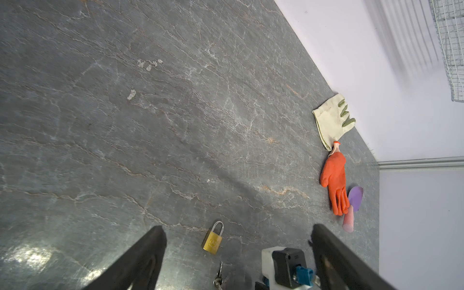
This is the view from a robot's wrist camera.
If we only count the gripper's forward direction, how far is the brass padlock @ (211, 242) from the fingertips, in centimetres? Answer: 9.7 centimetres or so.
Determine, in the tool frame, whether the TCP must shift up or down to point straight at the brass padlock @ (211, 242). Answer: It's down.
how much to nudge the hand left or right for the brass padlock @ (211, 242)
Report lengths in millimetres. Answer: 33 millimetres left, roughly.
